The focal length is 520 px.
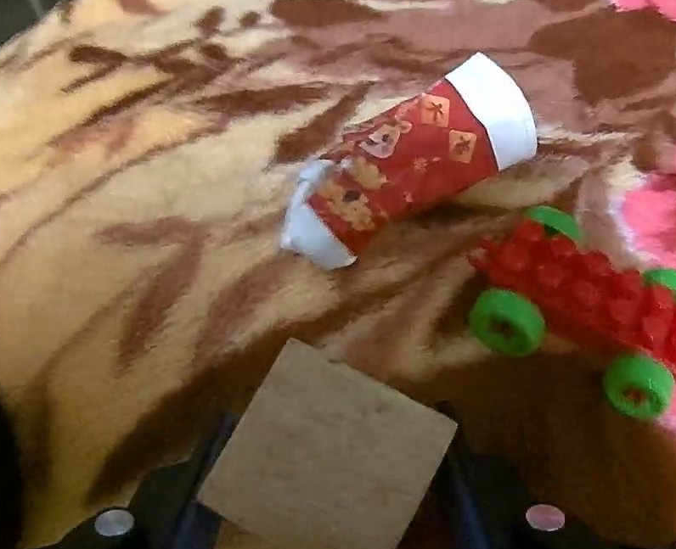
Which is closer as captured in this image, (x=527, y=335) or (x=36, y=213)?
(x=527, y=335)

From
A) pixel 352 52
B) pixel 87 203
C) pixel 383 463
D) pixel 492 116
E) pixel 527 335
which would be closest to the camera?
pixel 383 463

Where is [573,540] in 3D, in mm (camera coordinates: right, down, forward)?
(38, 42, 69)

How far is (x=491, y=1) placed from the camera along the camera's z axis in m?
0.257

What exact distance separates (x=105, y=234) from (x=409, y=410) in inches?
5.71

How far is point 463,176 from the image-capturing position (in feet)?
0.481

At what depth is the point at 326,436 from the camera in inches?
3.68

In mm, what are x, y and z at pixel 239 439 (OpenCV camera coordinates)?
(-18, 31, 92)

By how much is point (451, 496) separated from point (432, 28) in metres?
0.232

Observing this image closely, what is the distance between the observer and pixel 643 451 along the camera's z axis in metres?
0.112

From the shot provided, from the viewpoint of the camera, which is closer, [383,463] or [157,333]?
[383,463]

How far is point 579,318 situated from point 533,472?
0.130ft

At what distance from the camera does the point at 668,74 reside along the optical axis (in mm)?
199

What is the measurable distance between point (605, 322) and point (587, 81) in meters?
0.138

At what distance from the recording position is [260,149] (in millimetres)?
205

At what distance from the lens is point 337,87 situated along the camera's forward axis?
225 mm

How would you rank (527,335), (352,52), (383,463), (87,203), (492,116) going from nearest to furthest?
1. (383,463)
2. (527,335)
3. (492,116)
4. (87,203)
5. (352,52)

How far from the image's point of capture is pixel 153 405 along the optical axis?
0.143 metres

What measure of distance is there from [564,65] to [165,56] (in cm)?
21.6

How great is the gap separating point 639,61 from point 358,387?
0.219 meters

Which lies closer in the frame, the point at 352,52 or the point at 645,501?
the point at 645,501

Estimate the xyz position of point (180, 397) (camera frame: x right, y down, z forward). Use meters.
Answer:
(-0.045, 0.035, 0.143)

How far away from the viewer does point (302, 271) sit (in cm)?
16.0
